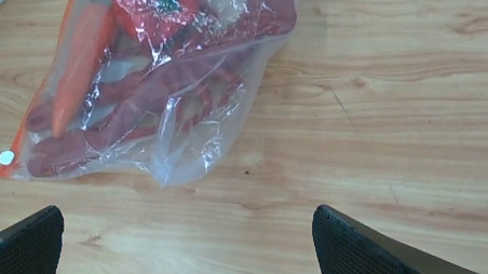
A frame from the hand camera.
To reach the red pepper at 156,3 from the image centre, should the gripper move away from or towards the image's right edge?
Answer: away from
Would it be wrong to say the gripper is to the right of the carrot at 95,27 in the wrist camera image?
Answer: no
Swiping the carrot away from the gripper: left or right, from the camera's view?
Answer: left
